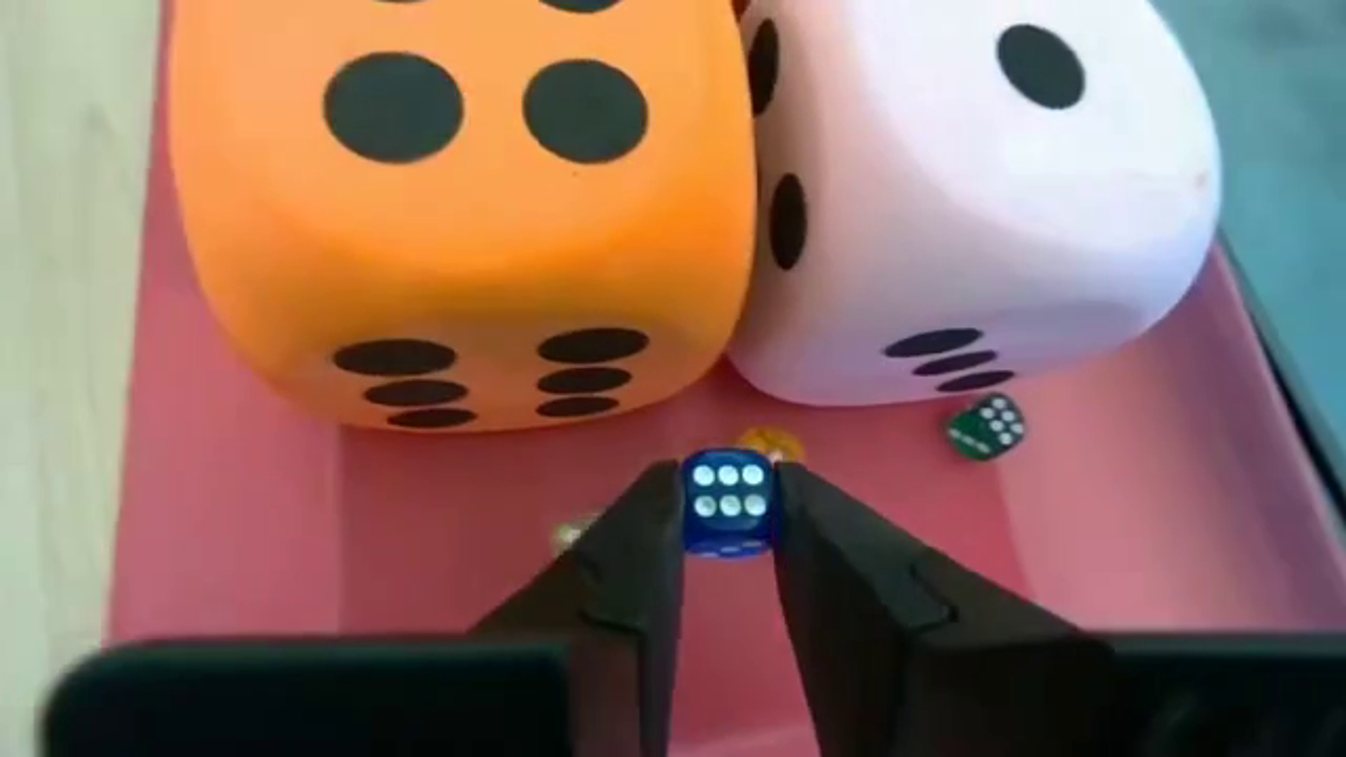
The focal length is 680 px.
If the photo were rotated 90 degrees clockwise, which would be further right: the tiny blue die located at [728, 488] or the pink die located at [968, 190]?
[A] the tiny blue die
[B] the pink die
B
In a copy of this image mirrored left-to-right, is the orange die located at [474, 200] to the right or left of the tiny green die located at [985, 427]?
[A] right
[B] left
A
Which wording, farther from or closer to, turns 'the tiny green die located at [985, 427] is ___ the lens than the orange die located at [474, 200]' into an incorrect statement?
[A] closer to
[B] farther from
A
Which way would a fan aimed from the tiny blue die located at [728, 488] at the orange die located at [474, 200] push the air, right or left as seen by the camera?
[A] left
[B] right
A
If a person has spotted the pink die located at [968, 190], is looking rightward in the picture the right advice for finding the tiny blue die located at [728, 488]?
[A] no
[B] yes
A
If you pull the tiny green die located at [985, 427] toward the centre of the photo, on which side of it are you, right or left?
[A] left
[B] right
A
